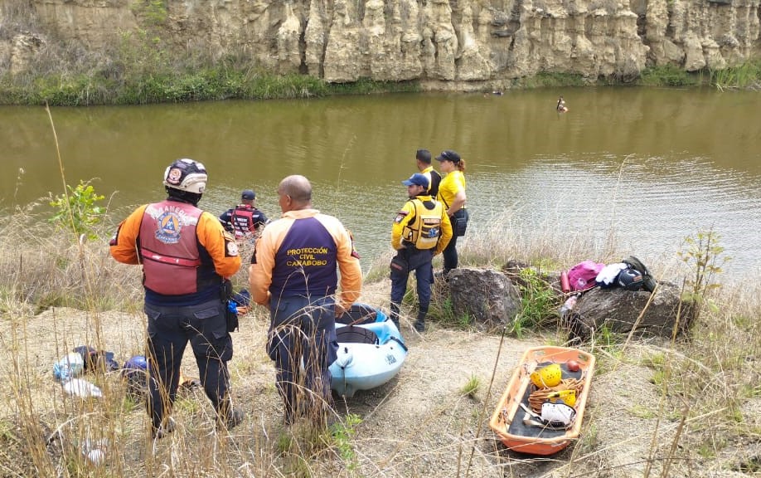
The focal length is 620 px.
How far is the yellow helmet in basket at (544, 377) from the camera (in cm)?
403.1
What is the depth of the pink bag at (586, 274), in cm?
593.4
